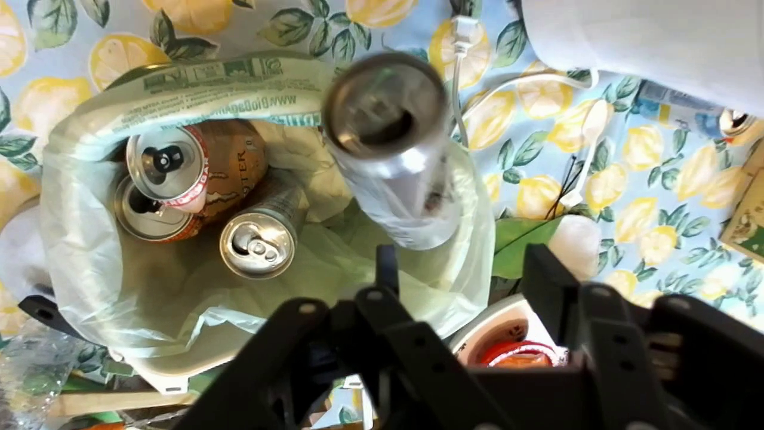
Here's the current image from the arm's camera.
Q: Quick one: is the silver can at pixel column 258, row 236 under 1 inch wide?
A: no
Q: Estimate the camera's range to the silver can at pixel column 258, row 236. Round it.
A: 34 centimeters
